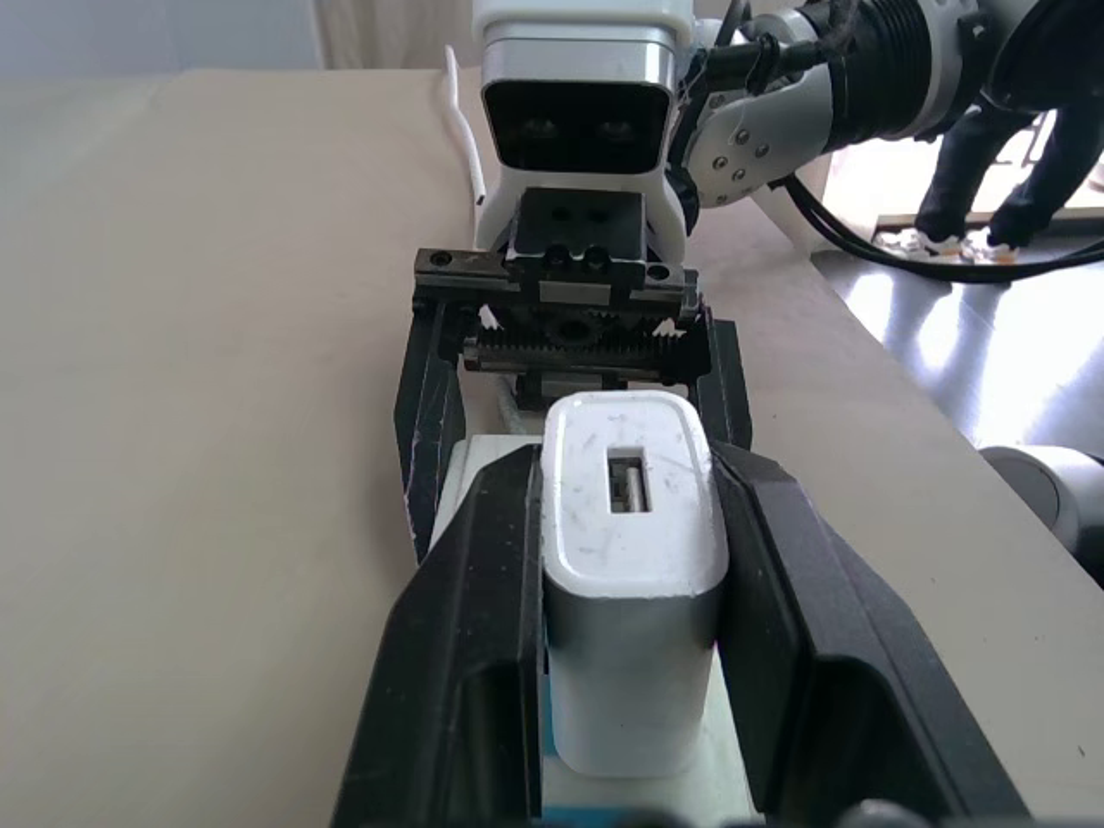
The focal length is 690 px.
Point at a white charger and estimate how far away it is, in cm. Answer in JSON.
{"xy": [628, 587], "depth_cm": 7.6}
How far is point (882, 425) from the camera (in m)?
0.221
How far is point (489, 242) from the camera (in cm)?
18.8
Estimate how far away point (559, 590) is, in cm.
7.6
